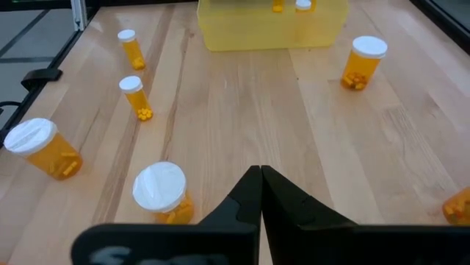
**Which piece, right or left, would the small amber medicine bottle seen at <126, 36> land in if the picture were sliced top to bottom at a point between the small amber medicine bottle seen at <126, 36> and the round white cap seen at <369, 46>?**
left

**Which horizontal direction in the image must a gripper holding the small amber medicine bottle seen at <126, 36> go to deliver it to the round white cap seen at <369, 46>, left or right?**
right

